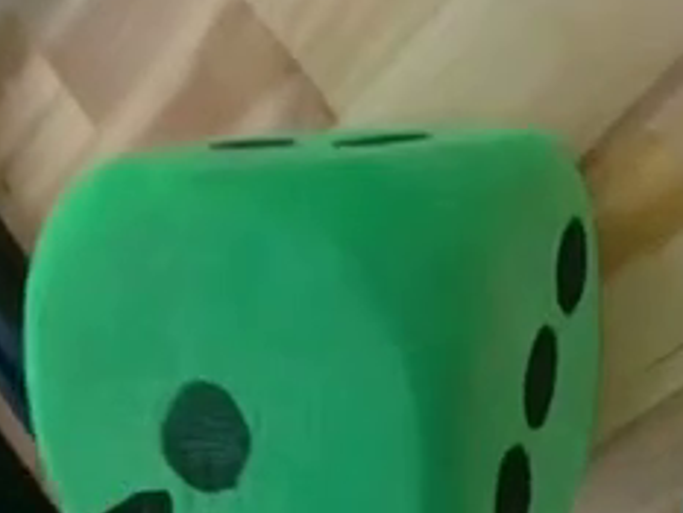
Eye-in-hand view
Could you estimate how far the surface at (473, 57) is from the camera?
A. 13.4 centimeters B. 28.4 centimeters C. 9.2 centimeters D. 19.5 centimeters
Answer: D
Could you estimate how far the surface at (464, 218) is from the camera?
A. 21.1 centimeters B. 33.7 centimeters C. 13.2 centimeters
Answer: C
Could you estimate how far the surface at (262, 326) is from the camera?
A. 13.2 centimeters B. 7.0 centimeters C. 3.7 centimeters D. 24.8 centimeters
Answer: A
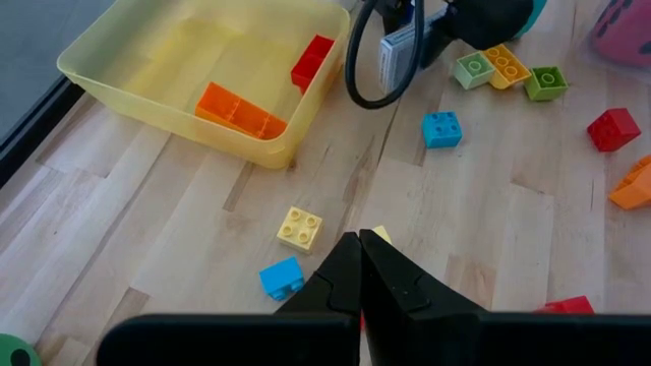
Could you estimate how far the surface at (360, 49) is from the camera?
A. 119.6 centimeters B. 41.6 centimeters C. 84.1 centimeters D. 59.1 centimeters
Answer: B
Could you estimate how far the surface at (512, 19) is from the camera?
A. 27.3 centimeters B. 15.7 centimeters
Answer: A
Could you estimate how far the surface at (601, 304) is from the camera?
A. 7.6 centimeters B. 14.6 centimeters C. 28.1 centimeters D. 54.0 centimeters
Answer: C
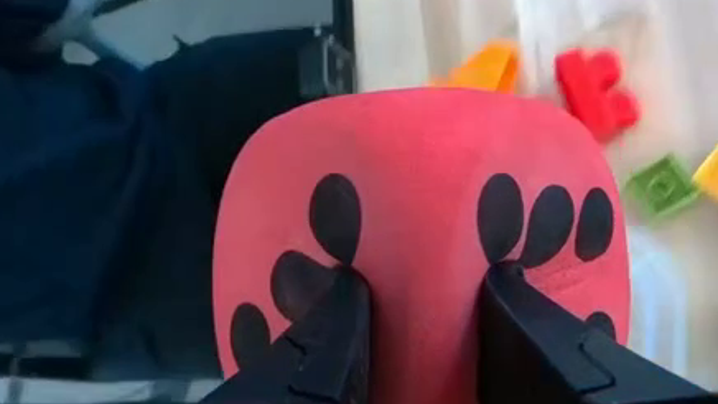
Could you estimate how far the surface at (310, 398) is from the camera?
A. 12.4 centimeters B. 1.3 centimeters C. 2.8 centimeters D. 5.9 centimeters
Answer: D
Could you estimate how far the surface at (354, 139) is from the camera?
A. 19.7 centimeters B. 2.4 centimeters C. 9.8 centimeters D. 4.9 centimeters
Answer: C
Could you estimate how far the surface at (564, 299) is from the camera?
A. 5.4 centimeters B. 24.5 centimeters C. 2.5 centimeters D. 11.5 centimeters
Answer: D
